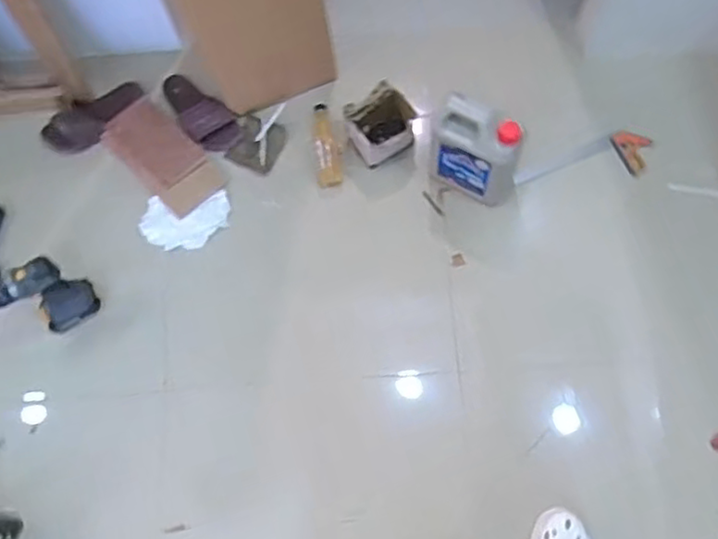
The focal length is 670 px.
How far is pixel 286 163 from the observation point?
1.543 meters

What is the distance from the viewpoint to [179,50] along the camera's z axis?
64.50 inches

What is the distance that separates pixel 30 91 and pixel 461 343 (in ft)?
3.783

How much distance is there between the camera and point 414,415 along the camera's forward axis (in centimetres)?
139.9

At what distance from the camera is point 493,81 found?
160.0 centimetres

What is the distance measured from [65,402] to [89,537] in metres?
0.268

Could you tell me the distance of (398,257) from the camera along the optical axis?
1481 mm

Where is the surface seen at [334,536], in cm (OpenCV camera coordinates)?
(-4.8, 53.4, 134.4)

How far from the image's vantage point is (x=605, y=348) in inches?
74.56

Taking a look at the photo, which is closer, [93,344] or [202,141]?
[93,344]

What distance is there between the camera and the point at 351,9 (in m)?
1.911

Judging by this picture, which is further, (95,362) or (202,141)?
(202,141)

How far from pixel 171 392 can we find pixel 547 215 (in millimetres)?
1022

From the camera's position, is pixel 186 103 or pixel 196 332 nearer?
pixel 196 332

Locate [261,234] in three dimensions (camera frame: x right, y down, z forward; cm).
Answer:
(-21.8, -7.8, 151.2)

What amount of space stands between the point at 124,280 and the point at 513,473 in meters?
0.908

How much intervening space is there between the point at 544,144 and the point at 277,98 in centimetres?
65.5

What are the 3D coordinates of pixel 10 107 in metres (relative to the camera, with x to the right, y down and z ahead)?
(-0.812, -0.377, 1.598)

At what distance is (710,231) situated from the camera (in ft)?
5.111

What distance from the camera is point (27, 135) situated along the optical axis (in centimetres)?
157.1

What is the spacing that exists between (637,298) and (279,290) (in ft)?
3.193
